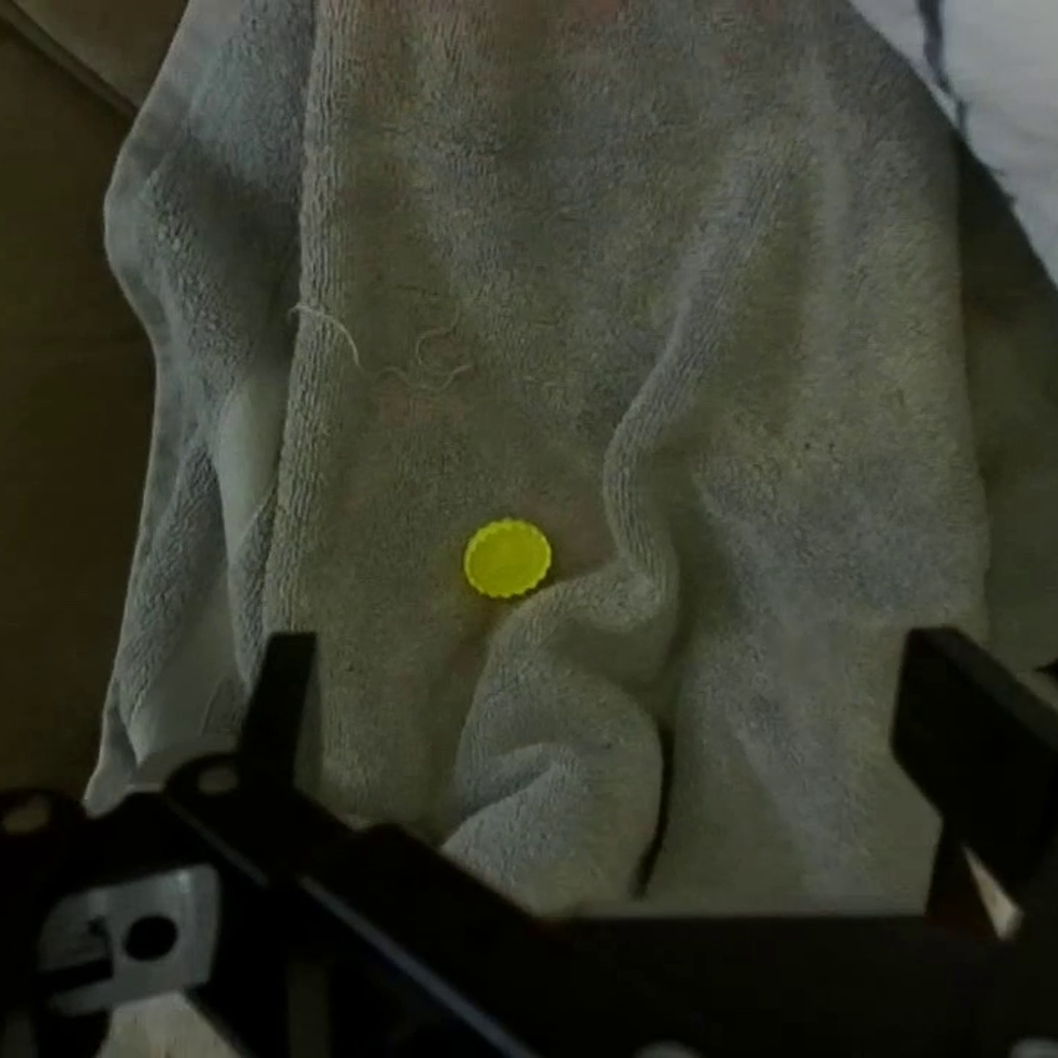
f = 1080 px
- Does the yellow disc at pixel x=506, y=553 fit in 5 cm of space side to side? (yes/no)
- Yes
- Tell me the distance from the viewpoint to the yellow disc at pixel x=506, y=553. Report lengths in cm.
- Approximately 39 cm.
